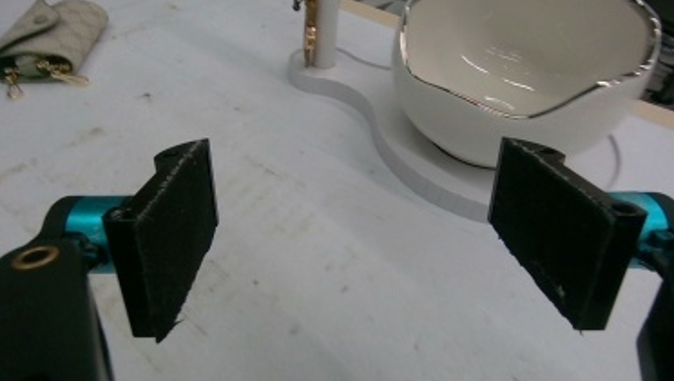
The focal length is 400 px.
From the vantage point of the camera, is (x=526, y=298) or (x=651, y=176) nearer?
(x=526, y=298)

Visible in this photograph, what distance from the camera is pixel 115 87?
306 mm

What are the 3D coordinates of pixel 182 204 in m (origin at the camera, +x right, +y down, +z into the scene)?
(-0.035, 0.003, 0.087)

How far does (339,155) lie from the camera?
10.45 inches

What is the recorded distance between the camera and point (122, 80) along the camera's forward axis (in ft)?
1.03

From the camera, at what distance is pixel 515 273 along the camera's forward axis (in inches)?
8.25

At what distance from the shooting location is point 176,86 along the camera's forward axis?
0.31 metres

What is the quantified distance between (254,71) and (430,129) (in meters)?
0.18

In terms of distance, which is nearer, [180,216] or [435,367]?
[180,216]

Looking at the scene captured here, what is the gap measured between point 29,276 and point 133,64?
12.85 inches

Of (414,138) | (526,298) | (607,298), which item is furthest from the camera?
(414,138)

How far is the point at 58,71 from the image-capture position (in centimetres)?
30.0

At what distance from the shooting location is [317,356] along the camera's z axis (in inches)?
6.77

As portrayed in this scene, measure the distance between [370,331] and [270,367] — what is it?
0.154ft

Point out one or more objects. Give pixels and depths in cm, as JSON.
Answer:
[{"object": "white bowl", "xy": [526, 57], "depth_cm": 27.4}]

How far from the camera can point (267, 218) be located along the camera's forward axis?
223 mm

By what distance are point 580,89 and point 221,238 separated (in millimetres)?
244

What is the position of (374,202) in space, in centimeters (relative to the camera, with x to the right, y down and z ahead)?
(2.2, 0.7, 23.8)
